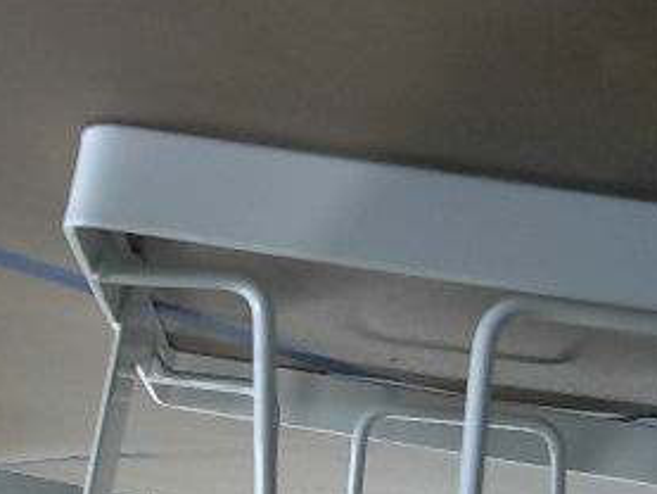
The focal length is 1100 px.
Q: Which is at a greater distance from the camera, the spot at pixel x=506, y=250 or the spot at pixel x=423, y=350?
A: The spot at pixel x=423, y=350
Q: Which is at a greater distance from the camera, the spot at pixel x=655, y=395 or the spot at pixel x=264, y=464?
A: The spot at pixel x=655, y=395
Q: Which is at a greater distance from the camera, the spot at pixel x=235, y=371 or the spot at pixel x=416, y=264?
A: The spot at pixel x=235, y=371
